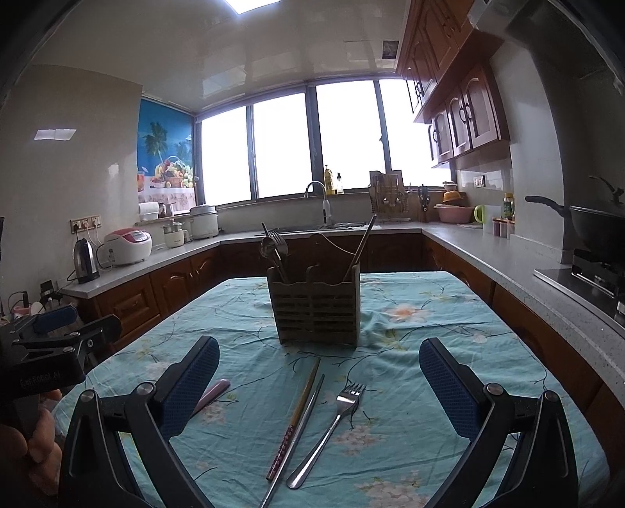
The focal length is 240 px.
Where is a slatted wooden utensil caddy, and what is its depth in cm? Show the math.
Position in the image: (322, 313)
Edge pixels: (272, 307), (359, 305)
Size in the image = sqrt((359 - 272)^2 + (307 - 305)^2) = 87 px
Real size ≈ 13.8 cm
Distance from the camera = focal length * real size / size in the image = 240 * 13.8 / 87 = 38.1 cm
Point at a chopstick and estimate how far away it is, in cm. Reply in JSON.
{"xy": [296, 417], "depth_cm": 23.0}
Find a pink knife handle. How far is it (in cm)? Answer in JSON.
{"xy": [220, 387], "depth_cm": 27.5}
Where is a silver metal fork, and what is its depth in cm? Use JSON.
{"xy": [348, 399], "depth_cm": 24.6}
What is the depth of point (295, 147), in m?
1.933
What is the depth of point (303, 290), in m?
0.359
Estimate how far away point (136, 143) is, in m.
1.256
